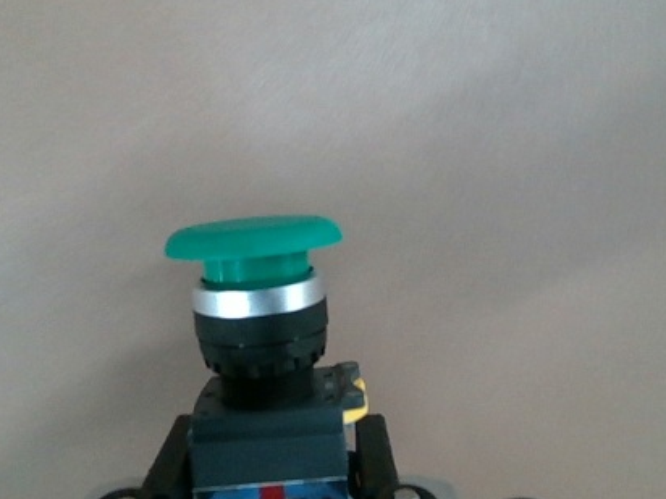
Between the surface at column 430, row 175 and the button at column 261, row 362, the one that lies farther from the camera is the surface at column 430, row 175.
